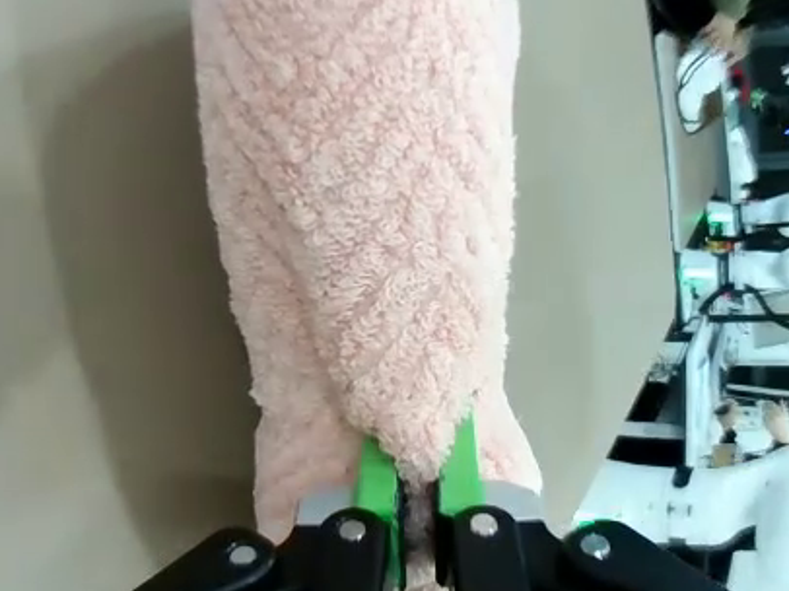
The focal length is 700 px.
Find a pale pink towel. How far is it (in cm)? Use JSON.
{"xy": [356, 12], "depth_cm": 13.0}
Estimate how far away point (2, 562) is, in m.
0.15
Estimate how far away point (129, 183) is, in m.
0.20
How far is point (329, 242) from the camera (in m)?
0.14
